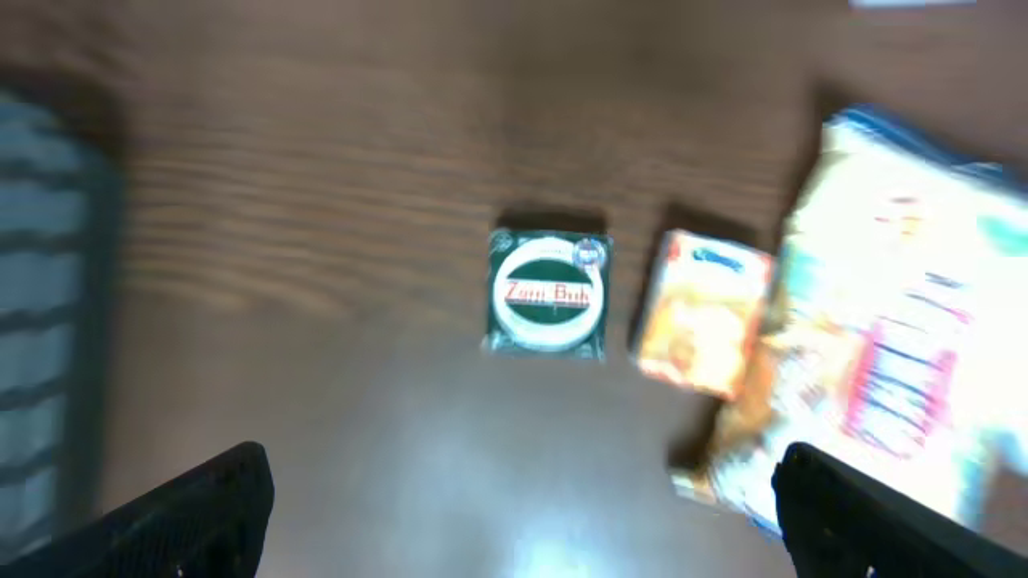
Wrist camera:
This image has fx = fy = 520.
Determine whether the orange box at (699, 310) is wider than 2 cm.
Yes.
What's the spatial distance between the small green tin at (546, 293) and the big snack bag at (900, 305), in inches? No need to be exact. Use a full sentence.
Taking depth into account, the small green tin at (546, 293) and the big snack bag at (900, 305) are 7 in apart.
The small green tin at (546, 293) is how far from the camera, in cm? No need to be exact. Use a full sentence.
From where the picture was taken, the small green tin at (546, 293) is about 27 cm away.
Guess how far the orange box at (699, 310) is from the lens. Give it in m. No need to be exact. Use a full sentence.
From the lens, the orange box at (699, 310) is about 0.26 m away.
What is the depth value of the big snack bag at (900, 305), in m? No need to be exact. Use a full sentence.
The z-distance from the camera to the big snack bag at (900, 305) is 0.25 m.
